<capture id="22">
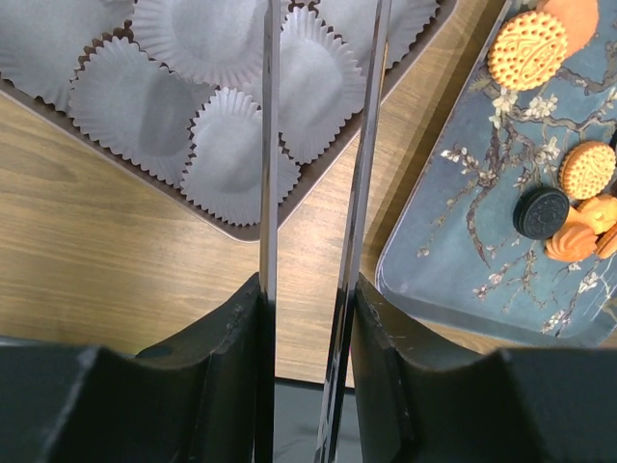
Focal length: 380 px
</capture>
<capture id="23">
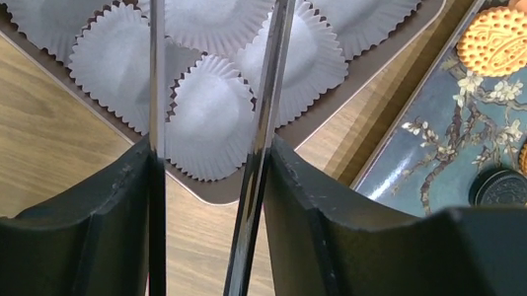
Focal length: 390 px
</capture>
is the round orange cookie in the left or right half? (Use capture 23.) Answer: right
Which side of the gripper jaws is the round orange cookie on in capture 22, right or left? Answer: right
